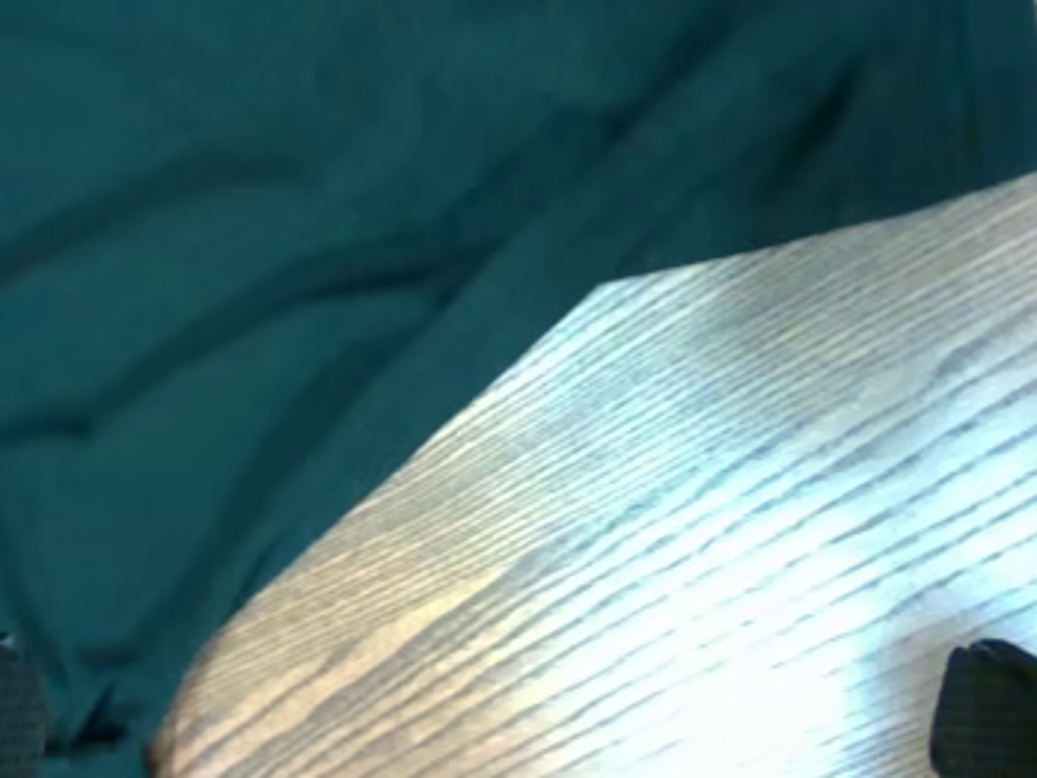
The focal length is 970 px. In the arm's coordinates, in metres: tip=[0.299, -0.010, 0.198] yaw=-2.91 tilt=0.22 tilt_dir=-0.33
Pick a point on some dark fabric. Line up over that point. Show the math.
Dark fabric: at (144, 120)
Spot straight below the gripper: (622, 251)
Gap right in the picture ~ -0.153 m
Gap up in the picture ~ 0.034 m
Picture right, in the arm's axes = (cos(yaw), sin(yaw)) = (cos(-2.91), sin(-2.91)) = (-0.973, -0.230)
Picture up, in the arm's axes = (-sin(yaw), cos(yaw)) = (0.230, -0.973)
Move = gap right * picture right + gap up * picture up = -0.153 * (-0.973, -0.230) + 0.034 * (0.230, -0.973) = (0.157, 0.002) m
Target = tip + move = (0.299, -0.010) + (0.157, 0.002) = (0.456, -0.008) m
Distance to move = sqrt(0.157**2 + 0.002**2) = 0.157 m
Lined up to begin with (within 0.02 m)? 0.157 >= 0.02, so no
